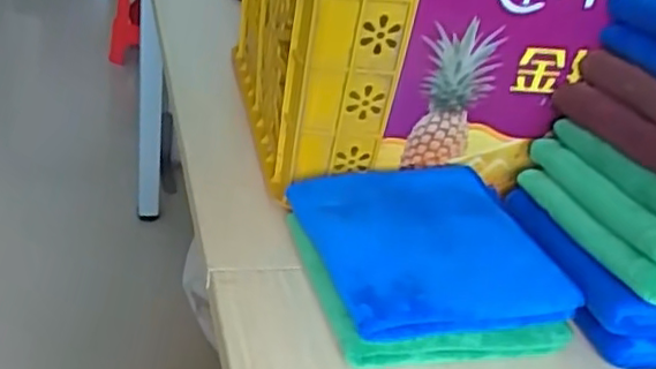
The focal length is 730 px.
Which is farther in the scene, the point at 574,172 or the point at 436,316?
the point at 574,172

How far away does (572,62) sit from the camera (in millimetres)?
643

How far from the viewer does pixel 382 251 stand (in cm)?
52.9

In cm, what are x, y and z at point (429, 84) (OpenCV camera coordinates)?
(8.2, -8.2, 62.2)

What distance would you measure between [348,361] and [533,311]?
133 millimetres

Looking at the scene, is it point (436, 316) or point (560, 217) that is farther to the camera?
point (560, 217)

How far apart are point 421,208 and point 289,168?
0.144m

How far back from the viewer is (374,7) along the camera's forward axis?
1.894 ft

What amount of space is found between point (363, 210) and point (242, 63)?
42.6 cm

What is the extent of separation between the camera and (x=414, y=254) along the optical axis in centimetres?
52.6

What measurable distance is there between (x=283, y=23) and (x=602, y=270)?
33.0 cm

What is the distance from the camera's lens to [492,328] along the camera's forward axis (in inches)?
20.40

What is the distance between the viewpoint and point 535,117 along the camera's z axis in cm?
66.1

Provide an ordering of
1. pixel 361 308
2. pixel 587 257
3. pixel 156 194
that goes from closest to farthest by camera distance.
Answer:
pixel 361 308, pixel 587 257, pixel 156 194

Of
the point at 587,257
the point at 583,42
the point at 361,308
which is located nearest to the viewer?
the point at 361,308

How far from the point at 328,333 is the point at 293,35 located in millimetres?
256

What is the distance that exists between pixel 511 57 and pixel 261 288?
11.32 inches

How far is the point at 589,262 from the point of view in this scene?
581 mm

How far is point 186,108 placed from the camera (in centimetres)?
80.6

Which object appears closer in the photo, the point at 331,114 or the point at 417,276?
the point at 417,276

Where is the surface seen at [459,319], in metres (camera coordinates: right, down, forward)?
(0.087, 0.091, 0.502)

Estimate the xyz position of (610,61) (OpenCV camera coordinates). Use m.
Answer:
(0.222, -0.097, 0.619)

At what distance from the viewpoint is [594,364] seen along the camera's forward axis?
55.3 centimetres
